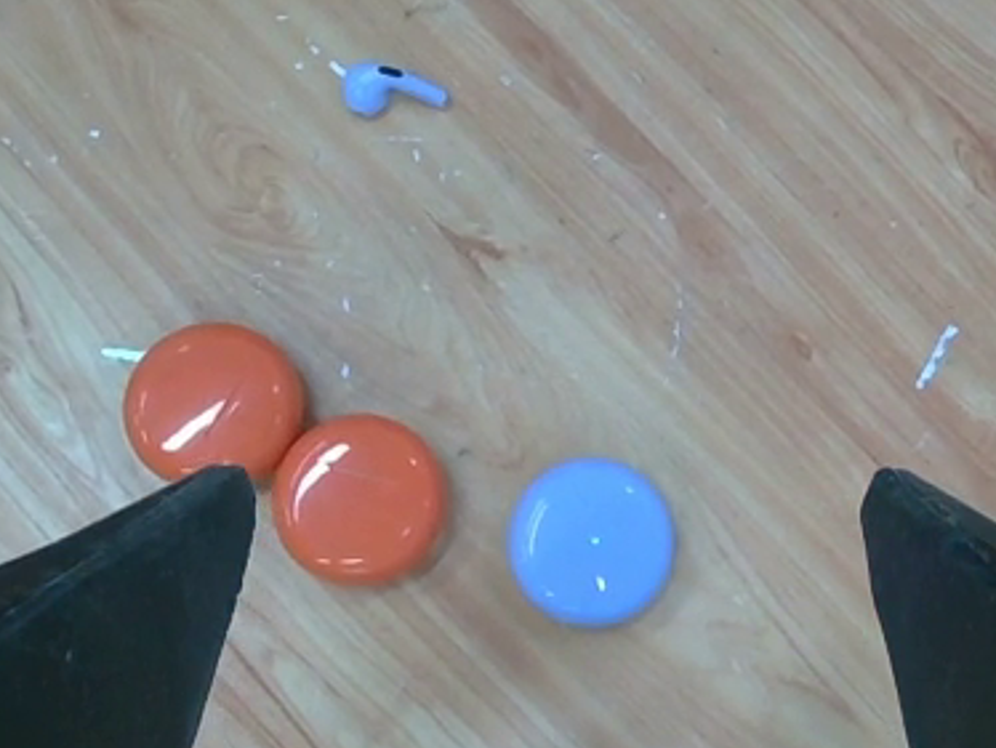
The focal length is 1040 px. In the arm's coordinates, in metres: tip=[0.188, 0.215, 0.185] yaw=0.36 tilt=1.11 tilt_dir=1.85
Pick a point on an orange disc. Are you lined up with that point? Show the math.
Orange disc: at (360, 485)
Spot straight below the gripper: (488, 556)
Gap right in the picture ≈ -0.037 m
Gap up in the picture ≈ 0.018 m
Picture right, in the arm's axes = (cos(yaw), sin(yaw)) = (cos(0.36), sin(0.36)) = (0.936, 0.352)
Picture up, in the arm's axes = (-sin(yaw), cos(yaw)) = (-0.352, 0.936)
Move = gap right · picture right + gap up · picture up = -0.037 · (0.936, 0.352) + 0.018 · (-0.352, 0.936) = (-0.041, 0.004) m
Target = tip + move = (0.188, 0.215) + (-0.041, 0.004) = (0.147, 0.219) m
Distance to move = √((-0.041)² + 0.004²) = 0.041 m
Lined up (within 0.02 m)? 0.041 ≥ 0.02, so no
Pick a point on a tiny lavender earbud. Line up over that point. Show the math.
Tiny lavender earbud: at (368, 81)
Spot straight below the gripper: (488, 556)
Gap right in the picture ≈ -0.042 m
Gap up in the picture ≈ 0.147 m
Picture right, in the arm's axes = (cos(yaw), sin(yaw)) = (cos(0.36), sin(0.36)) = (0.936, 0.352)
Picture up, in the arm's axes = (-sin(yaw), cos(yaw)) = (-0.352, 0.936)
Move = gap right · picture right + gap up · picture up = -0.042 · (0.936, 0.352) + 0.147 · (-0.352, 0.936) = (-0.091, 0.123) m
Target = tip + move = (0.188, 0.215) + (-0.091, 0.123) = (0.097, 0.338) m
Distance to move = √((-0.091)² + 0.123²) = 0.153 m
Lined up to begin with (within 0.02 m)? 0.153 ≥ 0.02, so no
